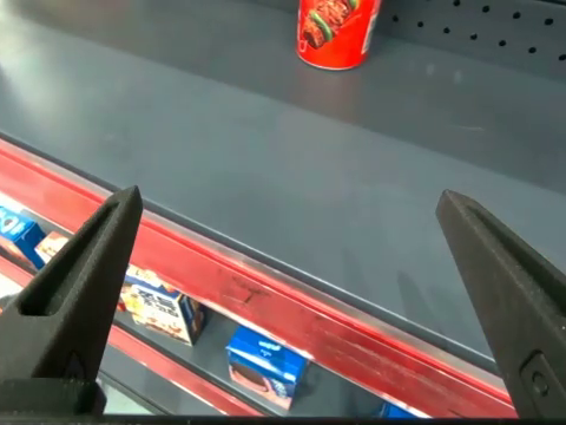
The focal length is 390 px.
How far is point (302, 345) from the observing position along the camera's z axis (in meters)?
0.242

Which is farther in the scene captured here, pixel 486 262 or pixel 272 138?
pixel 272 138

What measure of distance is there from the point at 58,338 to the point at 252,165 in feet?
0.730

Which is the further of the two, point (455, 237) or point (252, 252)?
point (252, 252)

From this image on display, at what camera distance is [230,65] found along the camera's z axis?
0.357 m

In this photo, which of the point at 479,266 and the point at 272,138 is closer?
the point at 479,266

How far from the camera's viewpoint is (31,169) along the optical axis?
27.3 cm

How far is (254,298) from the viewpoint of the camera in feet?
0.784

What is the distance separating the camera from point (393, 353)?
8.36 inches

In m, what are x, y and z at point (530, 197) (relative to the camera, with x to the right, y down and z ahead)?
(0.175, -0.011, 0.283)

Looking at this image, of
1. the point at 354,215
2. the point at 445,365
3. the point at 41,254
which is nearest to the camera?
the point at 445,365

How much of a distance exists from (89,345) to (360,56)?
35.4cm

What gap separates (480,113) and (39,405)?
1.197 ft

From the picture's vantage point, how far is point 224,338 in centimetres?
58.0

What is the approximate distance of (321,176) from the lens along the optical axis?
0.925 feet

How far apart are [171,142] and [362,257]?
0.542 feet

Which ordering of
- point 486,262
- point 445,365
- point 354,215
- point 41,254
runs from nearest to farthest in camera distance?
point 486,262, point 445,365, point 354,215, point 41,254

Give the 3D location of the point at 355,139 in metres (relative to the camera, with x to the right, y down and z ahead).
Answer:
(0.056, -0.057, 0.308)

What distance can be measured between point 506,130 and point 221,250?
0.839 ft

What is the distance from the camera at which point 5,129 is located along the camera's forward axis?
0.290 meters

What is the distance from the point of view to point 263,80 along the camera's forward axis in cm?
34.7

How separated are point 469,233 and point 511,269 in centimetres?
1.8

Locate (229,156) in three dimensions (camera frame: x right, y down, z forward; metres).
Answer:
(-0.041, -0.042, 0.288)
